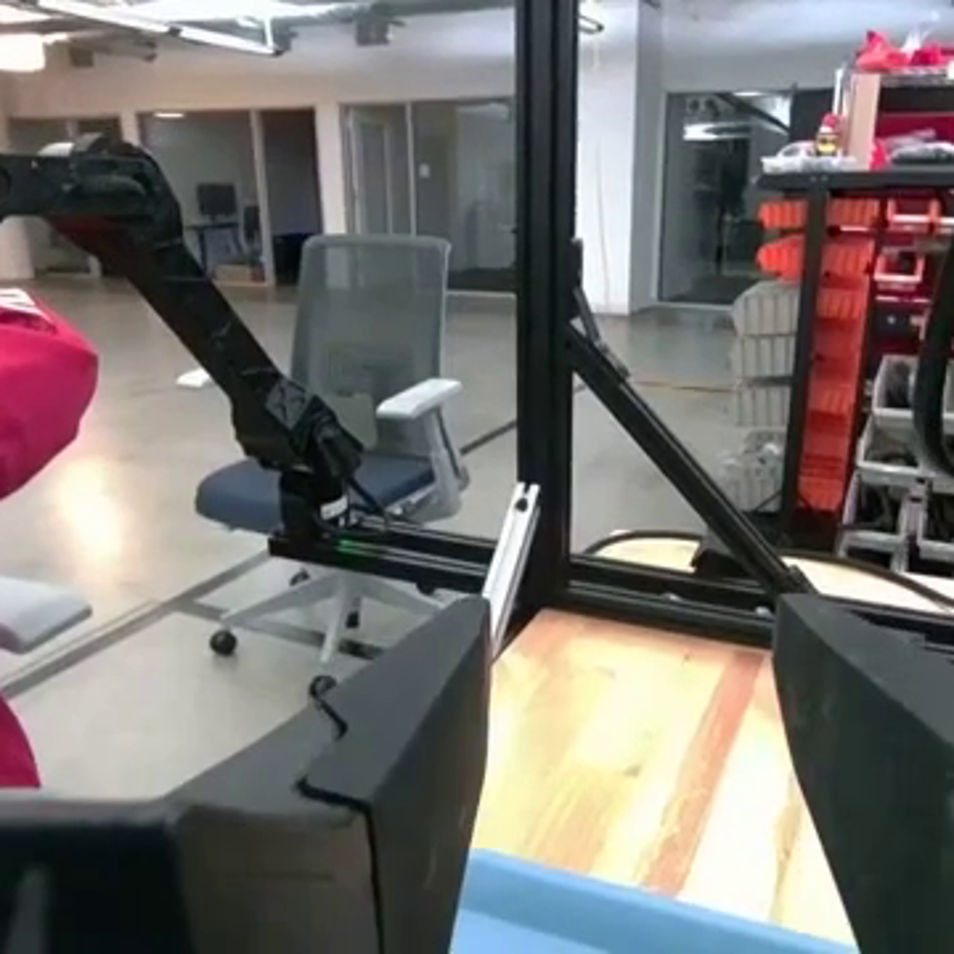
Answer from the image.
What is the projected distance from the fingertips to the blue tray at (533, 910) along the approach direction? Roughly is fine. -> Roughly 22 cm ahead of the tips.
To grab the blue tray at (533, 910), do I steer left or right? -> Left!
